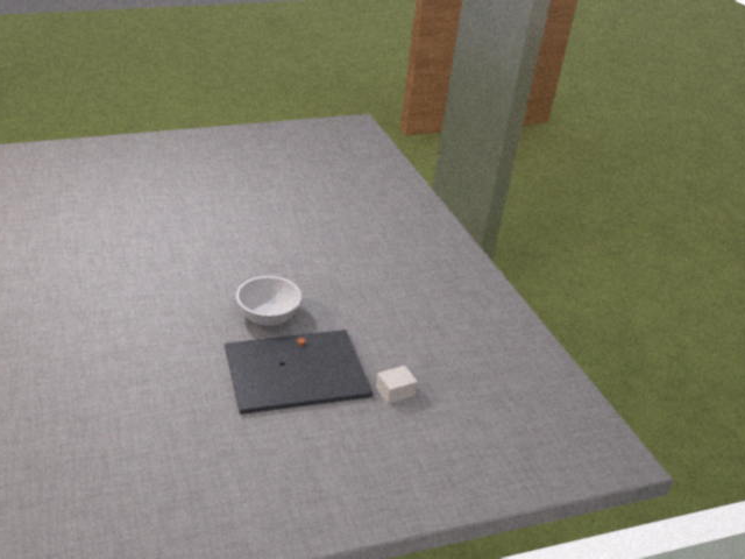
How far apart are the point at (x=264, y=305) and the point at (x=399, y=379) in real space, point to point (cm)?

24.8

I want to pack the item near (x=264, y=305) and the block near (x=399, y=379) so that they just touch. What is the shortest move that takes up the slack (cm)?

15.7

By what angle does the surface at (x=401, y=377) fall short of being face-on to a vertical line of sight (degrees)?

0

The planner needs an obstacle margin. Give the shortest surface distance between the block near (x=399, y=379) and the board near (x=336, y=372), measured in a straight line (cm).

1.0

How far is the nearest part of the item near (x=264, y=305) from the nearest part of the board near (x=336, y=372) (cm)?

2.1

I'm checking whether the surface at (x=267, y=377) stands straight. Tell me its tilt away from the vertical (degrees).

90

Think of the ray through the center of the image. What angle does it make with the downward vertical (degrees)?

55

